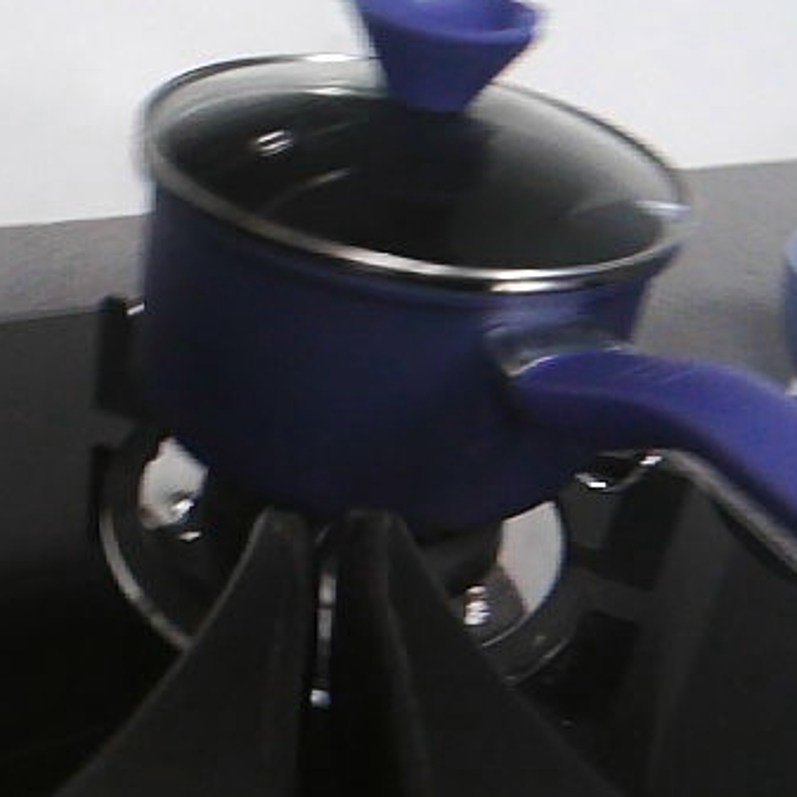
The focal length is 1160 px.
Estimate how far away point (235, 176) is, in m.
0.31
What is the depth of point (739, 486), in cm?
22.2
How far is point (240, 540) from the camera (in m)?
0.38
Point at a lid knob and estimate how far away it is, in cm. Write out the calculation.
Pixel: (443, 36)
Edge pixels: (368, 31), (512, 60)
Size in the image = √((512 − 368)² + (60 − 31)²) = 147 px
Real size ≈ 4.1 cm
Depth = focal length × real size / size in the image = 1160 × 4.1 / 147 = 32.4 cm
